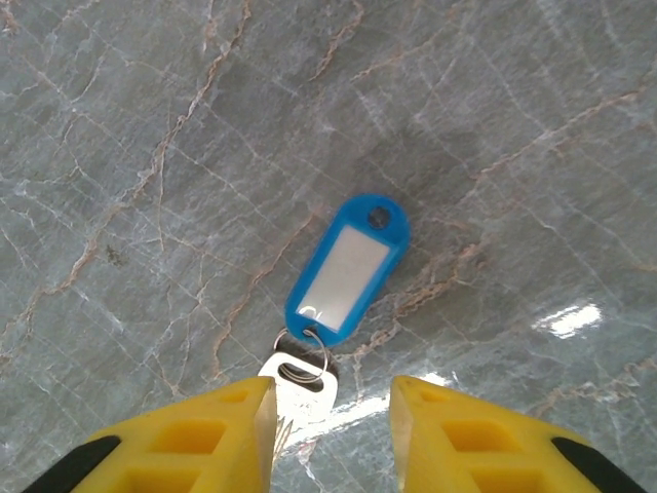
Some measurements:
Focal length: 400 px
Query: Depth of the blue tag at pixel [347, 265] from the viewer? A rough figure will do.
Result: Estimated at 4 inches.
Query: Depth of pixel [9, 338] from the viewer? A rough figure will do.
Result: Estimated at 6 inches.
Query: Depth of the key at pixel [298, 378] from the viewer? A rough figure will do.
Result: Estimated at 5 inches.
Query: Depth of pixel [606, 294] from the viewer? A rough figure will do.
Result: Estimated at 4 inches.
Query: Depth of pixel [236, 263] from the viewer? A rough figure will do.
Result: Estimated at 5 inches.
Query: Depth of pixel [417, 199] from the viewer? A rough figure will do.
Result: Estimated at 4 inches.
